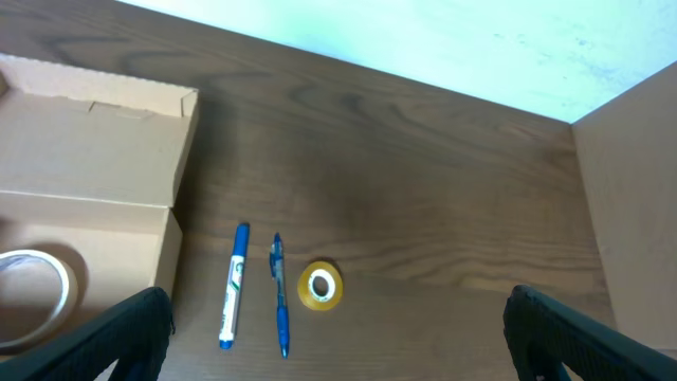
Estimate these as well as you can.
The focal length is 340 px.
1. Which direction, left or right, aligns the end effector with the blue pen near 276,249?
Easy: left.
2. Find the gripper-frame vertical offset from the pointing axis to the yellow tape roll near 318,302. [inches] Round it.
It's 9 in down.
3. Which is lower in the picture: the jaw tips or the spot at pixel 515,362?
The spot at pixel 515,362 is lower in the picture.
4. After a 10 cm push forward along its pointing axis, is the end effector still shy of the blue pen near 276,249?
Yes
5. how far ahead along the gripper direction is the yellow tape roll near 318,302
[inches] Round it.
10 in from the fingertips.
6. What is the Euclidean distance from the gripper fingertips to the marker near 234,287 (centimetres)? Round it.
roughly 33 cm
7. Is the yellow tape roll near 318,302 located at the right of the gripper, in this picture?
No
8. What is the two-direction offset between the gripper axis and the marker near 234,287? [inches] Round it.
The in-plane displacement from the gripper axis to the marker near 234,287 amounts to 5 in left and 8 in down.
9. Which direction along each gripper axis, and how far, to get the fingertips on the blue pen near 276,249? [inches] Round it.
Move the gripper 3 in left, 7 in down and 11 in forward.
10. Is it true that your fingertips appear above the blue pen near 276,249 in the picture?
No.
